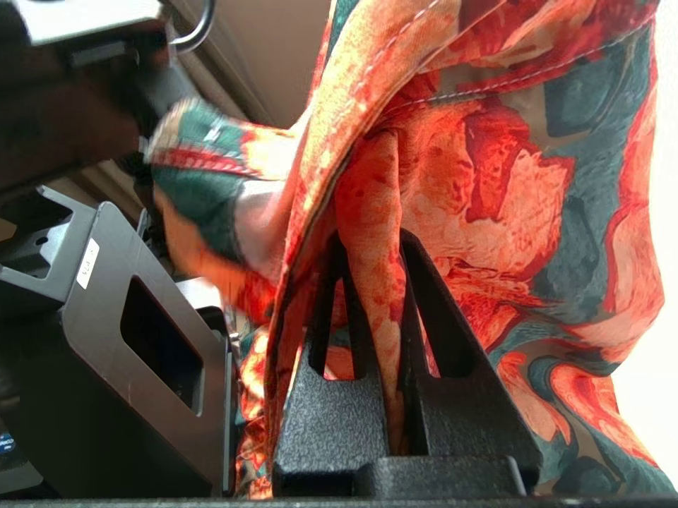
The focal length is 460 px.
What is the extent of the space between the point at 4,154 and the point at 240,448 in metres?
0.39

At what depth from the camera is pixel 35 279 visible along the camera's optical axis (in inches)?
10.68

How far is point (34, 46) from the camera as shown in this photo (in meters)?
0.13

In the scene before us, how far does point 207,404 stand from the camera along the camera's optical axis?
0.44 metres

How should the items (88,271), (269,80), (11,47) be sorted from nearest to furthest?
1. (11,47)
2. (88,271)
3. (269,80)

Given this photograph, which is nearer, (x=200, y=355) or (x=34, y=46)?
(x=34, y=46)

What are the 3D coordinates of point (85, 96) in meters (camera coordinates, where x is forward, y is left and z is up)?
(0.153, 0.086, 0.053)

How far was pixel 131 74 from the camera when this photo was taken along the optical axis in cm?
15.7

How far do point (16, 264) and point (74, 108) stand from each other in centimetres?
18.3

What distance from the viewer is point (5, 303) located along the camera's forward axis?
265 millimetres

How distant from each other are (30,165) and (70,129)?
1.9 cm

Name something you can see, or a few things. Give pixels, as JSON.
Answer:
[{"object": "shirt", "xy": [484, 176]}]

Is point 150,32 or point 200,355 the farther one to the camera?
point 200,355

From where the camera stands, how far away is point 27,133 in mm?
149

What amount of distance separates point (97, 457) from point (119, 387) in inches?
3.08

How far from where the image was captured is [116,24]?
14.5 centimetres

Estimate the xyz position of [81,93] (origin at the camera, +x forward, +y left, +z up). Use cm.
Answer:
(15.1, 8.6, 5.4)

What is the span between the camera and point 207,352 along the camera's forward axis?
1.562 ft
